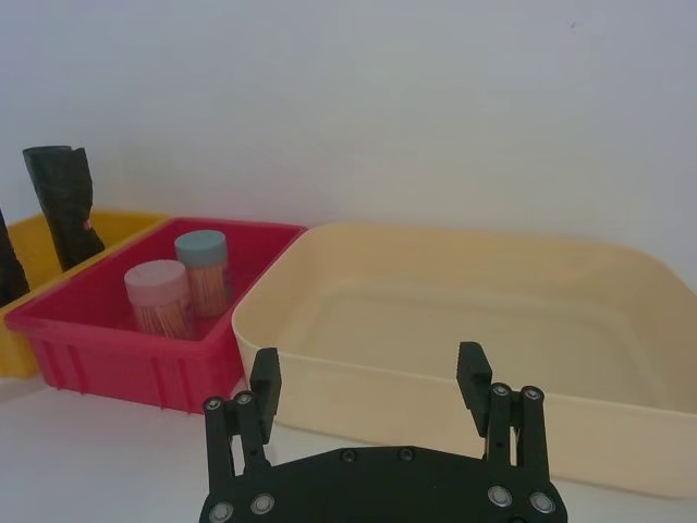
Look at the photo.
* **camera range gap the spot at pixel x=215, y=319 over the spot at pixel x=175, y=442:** 121 mm.
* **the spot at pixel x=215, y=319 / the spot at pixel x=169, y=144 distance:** 255 mm.
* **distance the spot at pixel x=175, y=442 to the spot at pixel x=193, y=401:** 32 mm.
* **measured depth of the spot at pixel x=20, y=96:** 561 mm.
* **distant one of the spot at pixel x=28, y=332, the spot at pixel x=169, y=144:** The spot at pixel x=169, y=144.
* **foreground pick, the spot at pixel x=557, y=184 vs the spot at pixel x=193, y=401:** The spot at pixel x=193, y=401.
